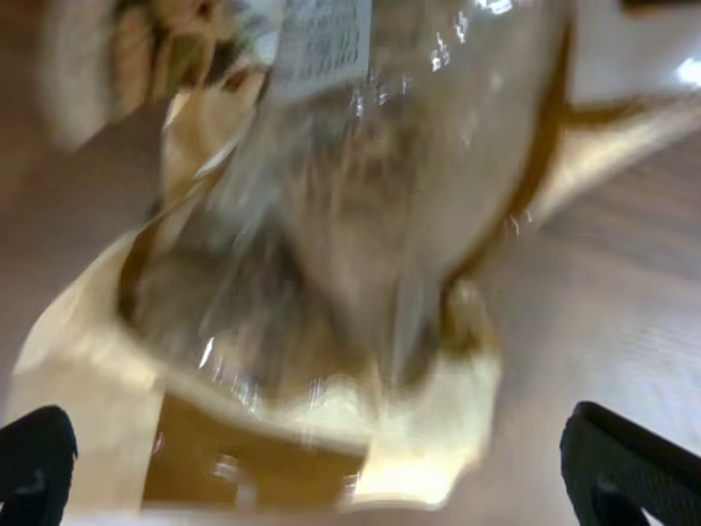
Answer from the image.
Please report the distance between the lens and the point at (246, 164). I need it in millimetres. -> It's roughly 128 millimetres from the lens.
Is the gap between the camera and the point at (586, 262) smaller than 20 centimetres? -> Yep
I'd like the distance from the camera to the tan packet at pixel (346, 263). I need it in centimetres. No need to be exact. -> 13 centimetres, roughly.
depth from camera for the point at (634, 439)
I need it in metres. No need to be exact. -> 0.08 metres from the camera.
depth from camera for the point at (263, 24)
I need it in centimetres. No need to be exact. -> The camera is 11 centimetres from the point at (263, 24).
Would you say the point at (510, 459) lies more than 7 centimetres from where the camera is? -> Yep
